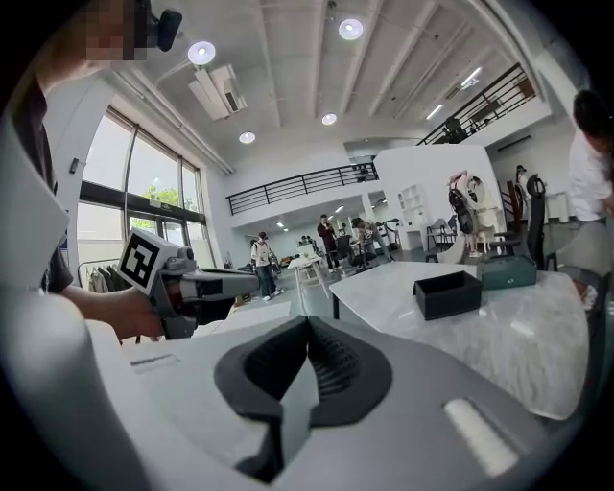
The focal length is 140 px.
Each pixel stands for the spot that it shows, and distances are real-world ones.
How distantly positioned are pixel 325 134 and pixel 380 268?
20.630 feet

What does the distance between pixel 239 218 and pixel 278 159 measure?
271.9cm

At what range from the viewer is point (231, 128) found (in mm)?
3941

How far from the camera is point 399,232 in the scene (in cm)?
431.6

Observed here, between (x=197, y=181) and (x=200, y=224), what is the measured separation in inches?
57.03

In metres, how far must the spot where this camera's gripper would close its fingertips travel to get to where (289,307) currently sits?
2.741

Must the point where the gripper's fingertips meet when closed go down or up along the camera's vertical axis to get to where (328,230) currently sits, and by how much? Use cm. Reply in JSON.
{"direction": "up", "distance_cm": 44.4}

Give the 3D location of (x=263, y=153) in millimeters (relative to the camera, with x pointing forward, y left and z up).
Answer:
(5024, 1739, 3535)

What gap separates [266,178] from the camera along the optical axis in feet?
16.789

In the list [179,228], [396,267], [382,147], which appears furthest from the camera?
[382,147]

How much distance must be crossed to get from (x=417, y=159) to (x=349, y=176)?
266.9 cm

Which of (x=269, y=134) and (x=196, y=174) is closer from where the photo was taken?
(x=196, y=174)

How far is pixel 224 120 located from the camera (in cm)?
345.0

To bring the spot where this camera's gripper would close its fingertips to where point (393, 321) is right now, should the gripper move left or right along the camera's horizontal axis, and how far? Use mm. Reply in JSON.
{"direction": "right", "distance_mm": 311}

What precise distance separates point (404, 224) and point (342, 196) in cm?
243.3

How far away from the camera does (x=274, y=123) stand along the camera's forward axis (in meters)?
4.540

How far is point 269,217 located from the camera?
5.217 metres

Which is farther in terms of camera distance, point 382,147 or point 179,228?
point 382,147

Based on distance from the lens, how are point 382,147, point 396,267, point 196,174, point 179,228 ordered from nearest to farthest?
point 396,267
point 179,228
point 196,174
point 382,147

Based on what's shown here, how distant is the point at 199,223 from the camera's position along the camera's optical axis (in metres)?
3.629

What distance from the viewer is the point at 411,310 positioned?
45.3 cm

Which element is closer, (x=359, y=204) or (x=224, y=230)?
(x=224, y=230)

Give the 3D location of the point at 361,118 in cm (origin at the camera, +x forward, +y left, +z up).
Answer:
(512.6, -242.3, 569.6)

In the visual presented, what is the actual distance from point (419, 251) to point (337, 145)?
16.544 ft

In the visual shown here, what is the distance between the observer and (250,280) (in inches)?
7.17

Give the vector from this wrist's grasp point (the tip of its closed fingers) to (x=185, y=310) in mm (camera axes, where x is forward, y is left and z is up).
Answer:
(45, 158, -37)

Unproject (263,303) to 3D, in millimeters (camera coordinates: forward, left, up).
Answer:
(3260, 1066, -1435)
